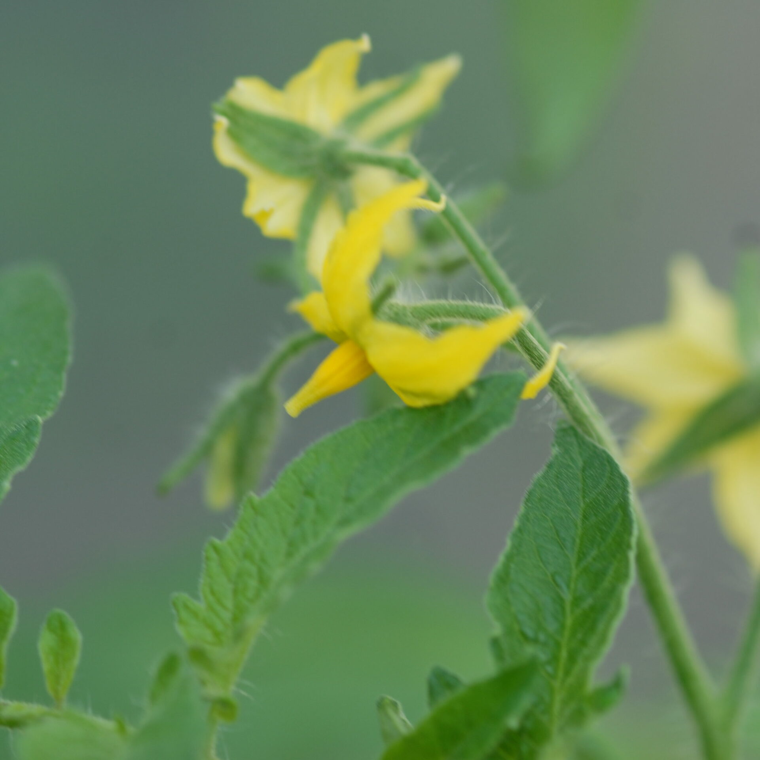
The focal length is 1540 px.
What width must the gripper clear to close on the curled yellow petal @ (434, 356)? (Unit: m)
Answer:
0.005 meters
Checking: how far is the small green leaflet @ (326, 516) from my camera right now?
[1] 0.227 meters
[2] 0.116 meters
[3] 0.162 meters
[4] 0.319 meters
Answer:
2
